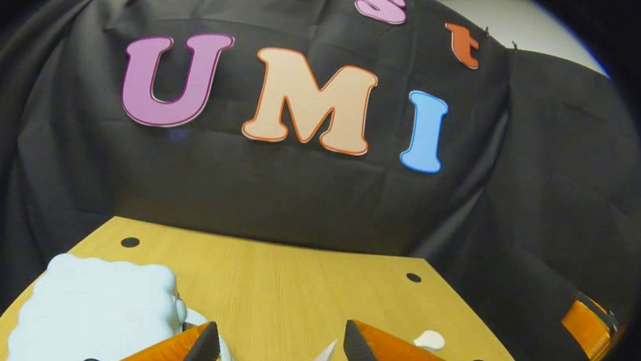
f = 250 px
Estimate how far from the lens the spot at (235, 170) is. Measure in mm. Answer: 605
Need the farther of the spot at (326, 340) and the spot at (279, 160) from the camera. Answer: spot at (279, 160)
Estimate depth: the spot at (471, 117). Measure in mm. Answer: 732
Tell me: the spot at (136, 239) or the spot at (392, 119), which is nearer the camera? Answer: spot at (136, 239)
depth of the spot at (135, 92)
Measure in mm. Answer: 472
